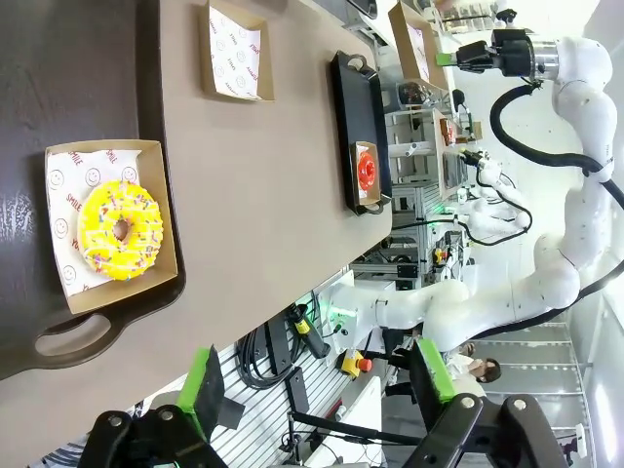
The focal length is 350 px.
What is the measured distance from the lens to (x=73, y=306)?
10.14 inches

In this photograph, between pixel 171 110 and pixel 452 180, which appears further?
pixel 452 180

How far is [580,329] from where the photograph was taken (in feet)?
11.49

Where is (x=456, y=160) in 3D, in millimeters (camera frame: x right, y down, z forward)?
(1053, -569, 2370)

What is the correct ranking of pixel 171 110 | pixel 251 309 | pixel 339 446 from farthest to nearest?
pixel 339 446, pixel 251 309, pixel 171 110

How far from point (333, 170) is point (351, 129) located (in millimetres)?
142

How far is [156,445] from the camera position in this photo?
0.265ft

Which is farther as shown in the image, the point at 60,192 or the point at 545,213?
the point at 545,213

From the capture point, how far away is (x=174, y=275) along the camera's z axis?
35.5 centimetres

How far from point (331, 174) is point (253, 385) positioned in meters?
0.49

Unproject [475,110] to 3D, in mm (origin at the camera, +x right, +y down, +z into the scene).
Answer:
(2077, -1626, 3945)

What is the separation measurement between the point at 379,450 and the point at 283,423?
0.73 metres

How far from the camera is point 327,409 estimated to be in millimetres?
1037

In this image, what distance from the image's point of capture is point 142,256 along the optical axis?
31.6cm

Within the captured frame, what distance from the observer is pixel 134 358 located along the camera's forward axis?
1.107 ft

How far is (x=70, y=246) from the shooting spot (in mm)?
269

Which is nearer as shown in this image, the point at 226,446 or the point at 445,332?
the point at 226,446

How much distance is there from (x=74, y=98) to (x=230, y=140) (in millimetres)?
235

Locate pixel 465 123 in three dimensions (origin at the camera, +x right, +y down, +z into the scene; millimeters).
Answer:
(1800, -1350, 3707)

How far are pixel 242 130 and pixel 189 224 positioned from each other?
0.17m

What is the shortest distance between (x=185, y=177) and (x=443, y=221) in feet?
7.52

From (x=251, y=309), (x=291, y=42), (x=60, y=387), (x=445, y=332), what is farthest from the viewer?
(x=445, y=332)

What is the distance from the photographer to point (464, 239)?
293.7 centimetres
